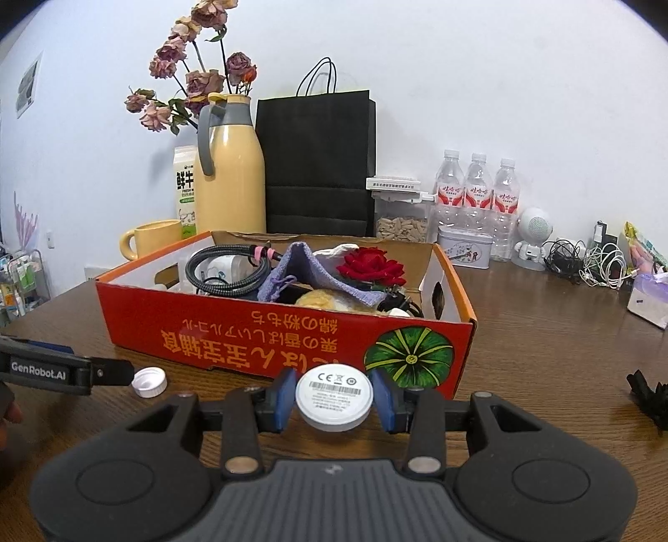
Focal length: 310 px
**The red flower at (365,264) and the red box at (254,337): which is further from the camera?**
The red flower.

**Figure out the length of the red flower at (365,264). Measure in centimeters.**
5.2 centimeters.

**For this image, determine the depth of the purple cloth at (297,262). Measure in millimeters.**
246 millimeters.

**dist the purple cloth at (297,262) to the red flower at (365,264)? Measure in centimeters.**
5.6 centimeters.

